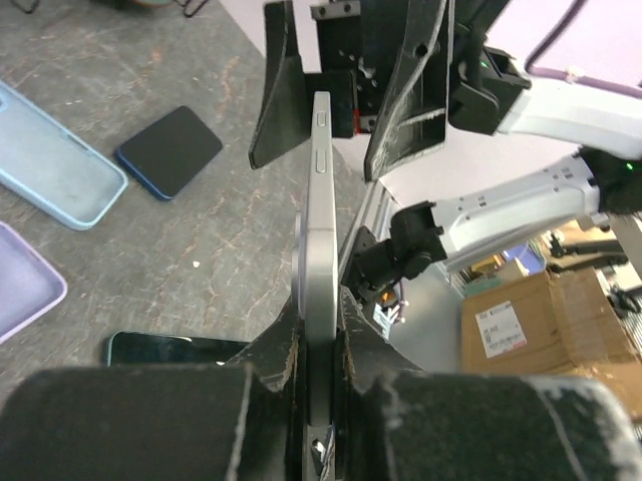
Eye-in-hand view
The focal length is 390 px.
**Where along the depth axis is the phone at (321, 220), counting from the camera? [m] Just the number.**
0.107

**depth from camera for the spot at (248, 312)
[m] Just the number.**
0.424

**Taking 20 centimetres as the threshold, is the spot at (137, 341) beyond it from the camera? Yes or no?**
yes

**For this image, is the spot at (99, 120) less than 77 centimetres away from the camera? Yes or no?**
yes

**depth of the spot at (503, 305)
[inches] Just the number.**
31.7

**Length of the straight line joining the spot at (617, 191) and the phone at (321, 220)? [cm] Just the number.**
48.7

